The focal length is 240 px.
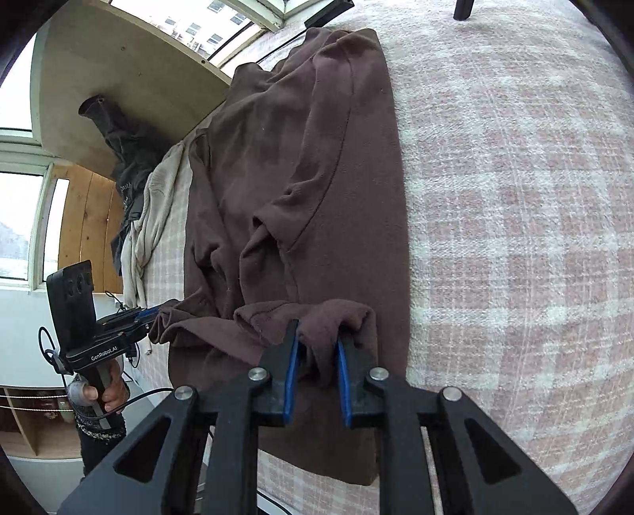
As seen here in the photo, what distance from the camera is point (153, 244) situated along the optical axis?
393mm

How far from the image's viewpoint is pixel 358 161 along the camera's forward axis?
0.444 ft

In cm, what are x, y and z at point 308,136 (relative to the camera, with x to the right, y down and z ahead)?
(-0.7, -8.8, 14.8)

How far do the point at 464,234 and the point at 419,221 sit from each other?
0.087 feet

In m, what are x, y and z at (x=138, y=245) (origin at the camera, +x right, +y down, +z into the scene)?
(-0.359, -0.041, 0.388)

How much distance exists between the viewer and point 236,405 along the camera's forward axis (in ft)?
0.204

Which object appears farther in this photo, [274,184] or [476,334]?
[274,184]

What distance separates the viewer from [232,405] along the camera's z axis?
0.062 metres

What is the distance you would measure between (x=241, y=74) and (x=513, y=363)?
35.3 cm

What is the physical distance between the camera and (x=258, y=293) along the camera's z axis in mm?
172

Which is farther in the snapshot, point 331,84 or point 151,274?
point 151,274

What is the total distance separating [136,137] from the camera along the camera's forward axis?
318 mm

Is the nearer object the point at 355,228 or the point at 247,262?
the point at 355,228

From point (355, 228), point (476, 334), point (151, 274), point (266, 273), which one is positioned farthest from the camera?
point (151, 274)

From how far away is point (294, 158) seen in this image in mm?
167

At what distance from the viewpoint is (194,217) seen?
0.221 metres

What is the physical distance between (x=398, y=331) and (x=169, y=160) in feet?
1.384

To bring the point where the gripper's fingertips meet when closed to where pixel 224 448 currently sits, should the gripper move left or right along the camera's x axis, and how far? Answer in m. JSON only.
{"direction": "left", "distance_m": 0.025}

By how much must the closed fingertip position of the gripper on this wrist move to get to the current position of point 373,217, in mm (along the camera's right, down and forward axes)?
(29, -63, 0)

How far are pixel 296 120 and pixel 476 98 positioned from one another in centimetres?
13.4

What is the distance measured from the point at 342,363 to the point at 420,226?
0.272 ft

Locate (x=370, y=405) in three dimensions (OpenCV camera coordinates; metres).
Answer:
(0.016, 0.044, 0.066)

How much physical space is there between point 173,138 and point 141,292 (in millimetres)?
329

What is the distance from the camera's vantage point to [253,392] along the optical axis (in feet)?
0.229

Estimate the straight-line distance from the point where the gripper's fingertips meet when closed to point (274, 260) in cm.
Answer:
6.4

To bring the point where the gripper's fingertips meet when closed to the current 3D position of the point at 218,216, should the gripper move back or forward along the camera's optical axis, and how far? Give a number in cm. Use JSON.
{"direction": "forward", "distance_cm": 8.2}

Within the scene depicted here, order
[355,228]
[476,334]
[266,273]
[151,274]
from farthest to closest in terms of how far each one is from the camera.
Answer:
1. [151,274]
2. [266,273]
3. [355,228]
4. [476,334]
